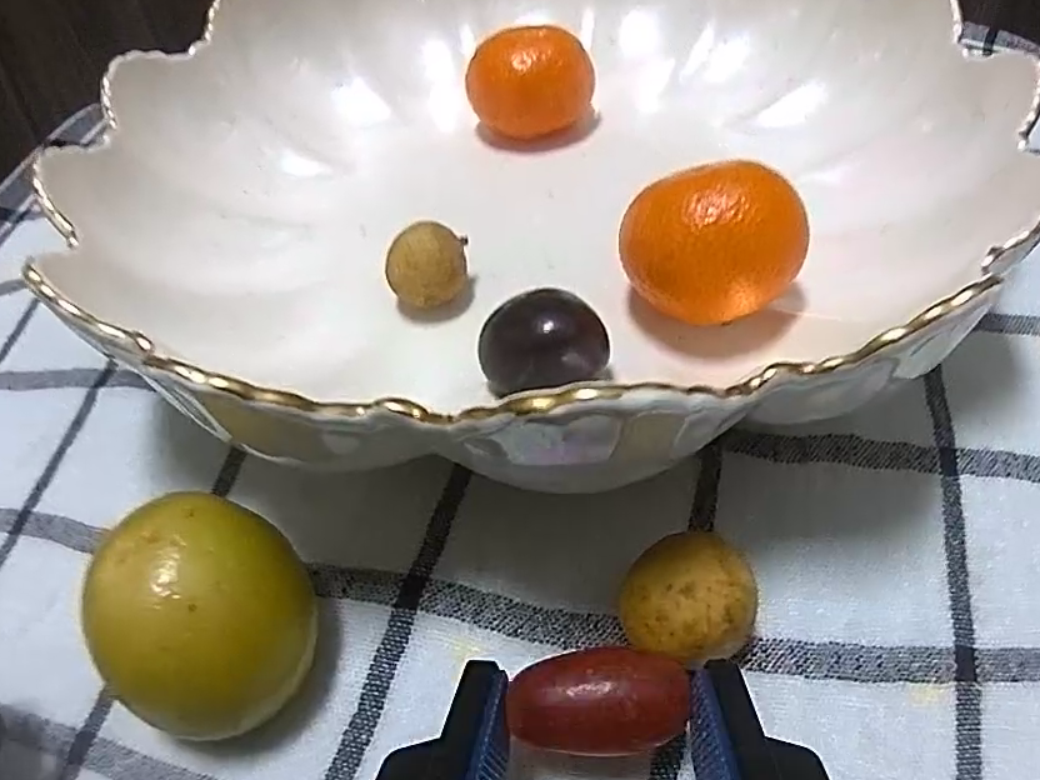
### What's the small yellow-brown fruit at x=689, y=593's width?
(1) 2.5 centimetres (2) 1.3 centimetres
(1)

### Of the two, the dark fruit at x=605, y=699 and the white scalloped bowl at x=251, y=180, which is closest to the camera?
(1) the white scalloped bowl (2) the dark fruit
(2)

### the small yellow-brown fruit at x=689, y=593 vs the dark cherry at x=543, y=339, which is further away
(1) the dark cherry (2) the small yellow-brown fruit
(1)

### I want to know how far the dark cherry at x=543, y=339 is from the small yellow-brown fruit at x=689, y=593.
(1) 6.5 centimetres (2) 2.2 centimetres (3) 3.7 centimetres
(1)

